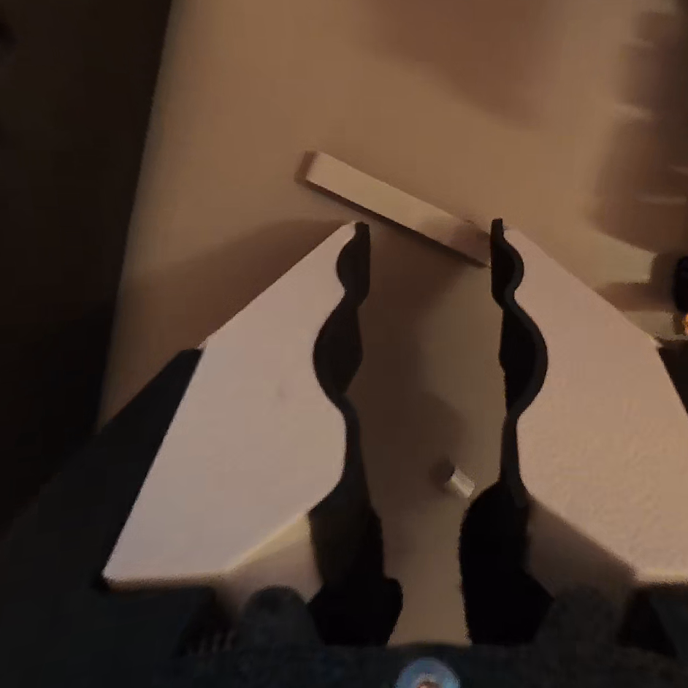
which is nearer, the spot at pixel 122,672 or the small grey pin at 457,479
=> the spot at pixel 122,672
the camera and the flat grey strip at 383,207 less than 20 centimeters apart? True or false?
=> true
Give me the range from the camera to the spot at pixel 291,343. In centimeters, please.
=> approx. 10 centimeters
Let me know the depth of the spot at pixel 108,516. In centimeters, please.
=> approx. 8 centimeters
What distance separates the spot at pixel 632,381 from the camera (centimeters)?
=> approx. 8 centimeters
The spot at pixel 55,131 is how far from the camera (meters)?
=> approx. 0.14 meters
